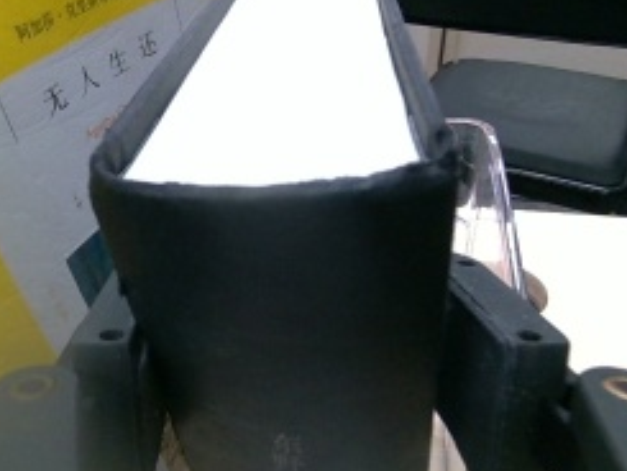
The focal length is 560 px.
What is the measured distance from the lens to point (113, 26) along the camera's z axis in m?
0.138

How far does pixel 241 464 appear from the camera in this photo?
7.8 centimetres

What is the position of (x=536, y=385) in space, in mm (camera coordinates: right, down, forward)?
(28, 19, 75)

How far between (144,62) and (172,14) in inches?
0.66

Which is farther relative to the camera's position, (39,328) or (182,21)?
(182,21)

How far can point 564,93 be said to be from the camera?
42.51 inches

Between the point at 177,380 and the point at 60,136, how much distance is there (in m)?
0.083

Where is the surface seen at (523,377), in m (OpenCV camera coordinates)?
(0.027, 0.018, 0.074)

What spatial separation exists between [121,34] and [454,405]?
11.8 cm

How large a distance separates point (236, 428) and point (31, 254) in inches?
3.17

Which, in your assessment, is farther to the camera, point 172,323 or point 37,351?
point 37,351

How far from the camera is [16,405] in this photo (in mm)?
60

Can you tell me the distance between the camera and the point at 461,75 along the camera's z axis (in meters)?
1.161

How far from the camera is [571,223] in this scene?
40.3cm

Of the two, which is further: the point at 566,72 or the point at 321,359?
the point at 566,72

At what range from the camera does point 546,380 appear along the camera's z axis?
0.075 metres

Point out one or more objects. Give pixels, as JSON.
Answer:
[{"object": "clear bookend", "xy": [490, 190]}]

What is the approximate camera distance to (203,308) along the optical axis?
6.5 cm
